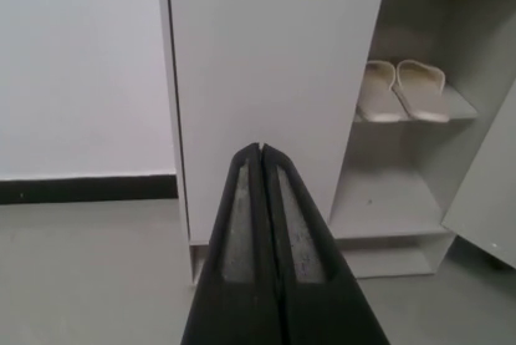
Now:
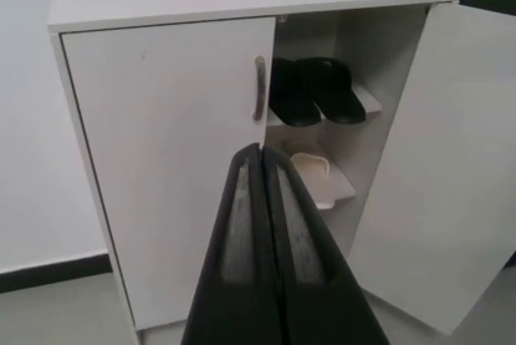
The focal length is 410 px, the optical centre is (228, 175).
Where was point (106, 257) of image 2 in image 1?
[174, 178]
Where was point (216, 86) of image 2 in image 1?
out of view
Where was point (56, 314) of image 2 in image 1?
[111, 229]
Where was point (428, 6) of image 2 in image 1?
out of view
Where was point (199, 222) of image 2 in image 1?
[289, 91]
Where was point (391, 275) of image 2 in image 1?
out of view
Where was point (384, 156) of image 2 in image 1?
out of view
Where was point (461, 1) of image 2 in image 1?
out of view
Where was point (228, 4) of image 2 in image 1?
out of view
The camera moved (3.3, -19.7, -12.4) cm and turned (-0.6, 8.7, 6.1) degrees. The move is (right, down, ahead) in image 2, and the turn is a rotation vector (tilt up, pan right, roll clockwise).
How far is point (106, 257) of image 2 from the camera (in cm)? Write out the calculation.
Same point in image 1: (174, 178)
Lens distortion: small
Without the rotation = (174, 178) rotated by (0.6, -8.7, -6.1) degrees = (109, 183)
Parallax in y = 183 - 257 = -74 px
Pixels from centre = 183 - 175 = 8 px
Depth = (focal length * move down - pixels from centre * move ahead) / parallax = (410 * (-19.7) - 8 * (-12.4)) / (-74) = (-8077 - (-99.2)) / (-74) = -7977.8 / (-74) = 107.8 cm
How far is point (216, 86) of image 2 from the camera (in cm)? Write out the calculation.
Same point in image 1: out of view, so can't triangulate
Depth: about 51.7 cm
